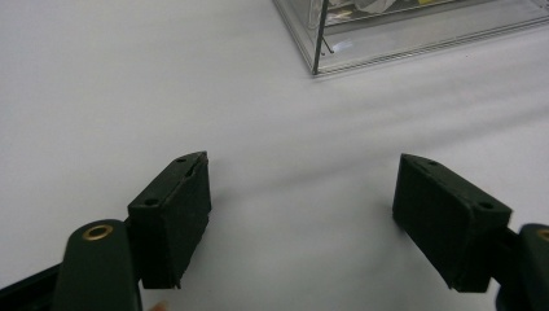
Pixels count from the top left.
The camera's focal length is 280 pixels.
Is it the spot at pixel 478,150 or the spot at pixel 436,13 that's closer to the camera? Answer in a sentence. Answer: The spot at pixel 478,150 and the spot at pixel 436,13 differ in depth, and the closer of them is the spot at pixel 478,150.
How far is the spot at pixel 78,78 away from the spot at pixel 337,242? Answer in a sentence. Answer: A string stretched from the spot at pixel 78,78 to the spot at pixel 337,242 would measure 14.4 cm.
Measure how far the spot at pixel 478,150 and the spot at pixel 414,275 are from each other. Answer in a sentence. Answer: The distance separating the spot at pixel 478,150 and the spot at pixel 414,275 is roughly 6.3 cm.
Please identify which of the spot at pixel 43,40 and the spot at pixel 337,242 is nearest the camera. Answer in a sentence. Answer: For the spot at pixel 43,40 versus the spot at pixel 337,242, closer to the camera is the spot at pixel 337,242.
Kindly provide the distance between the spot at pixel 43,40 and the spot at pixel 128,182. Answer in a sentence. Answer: Going straight from the spot at pixel 43,40 to the spot at pixel 128,182 covers 10.9 cm.
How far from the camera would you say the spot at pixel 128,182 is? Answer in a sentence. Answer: In this image, the depth of the spot at pixel 128,182 is roughly 11.2 cm.
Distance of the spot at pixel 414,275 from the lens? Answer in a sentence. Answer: The range from the camera to the spot at pixel 414,275 is 9.4 cm.
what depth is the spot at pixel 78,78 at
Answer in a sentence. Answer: The spot at pixel 78,78 has a depth from the camera of 13.9 cm.
